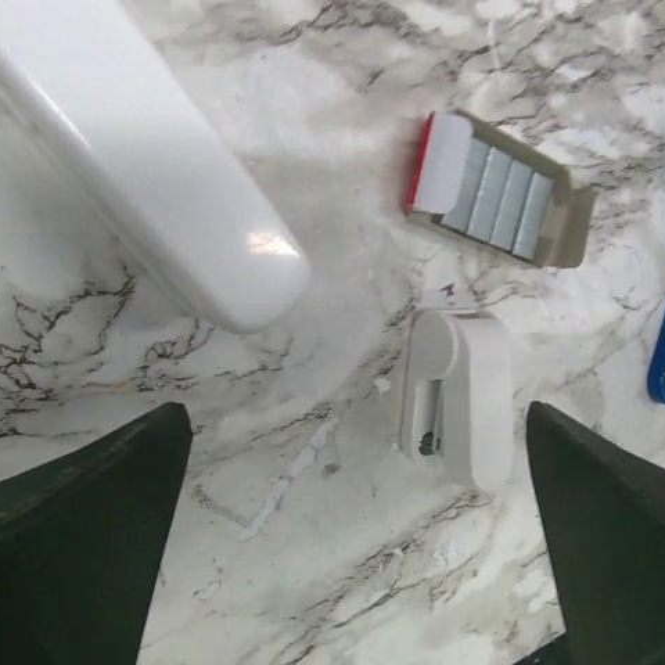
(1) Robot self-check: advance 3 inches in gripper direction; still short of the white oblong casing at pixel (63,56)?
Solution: No
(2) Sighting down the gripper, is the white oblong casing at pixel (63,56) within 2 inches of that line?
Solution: No
